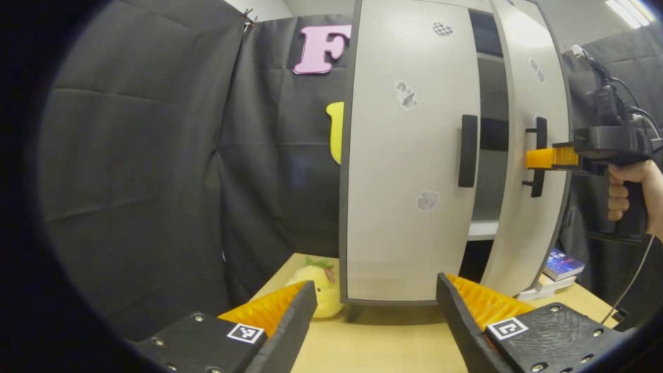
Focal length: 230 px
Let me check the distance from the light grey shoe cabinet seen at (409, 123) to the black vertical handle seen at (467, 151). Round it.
around 5 in
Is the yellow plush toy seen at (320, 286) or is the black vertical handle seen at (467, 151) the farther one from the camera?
the yellow plush toy
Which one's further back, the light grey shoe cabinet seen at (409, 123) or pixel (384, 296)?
pixel (384, 296)
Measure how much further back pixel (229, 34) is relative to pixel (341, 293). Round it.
around 10 in
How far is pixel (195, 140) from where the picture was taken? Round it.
around 28 in
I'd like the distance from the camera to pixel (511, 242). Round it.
around 12 in
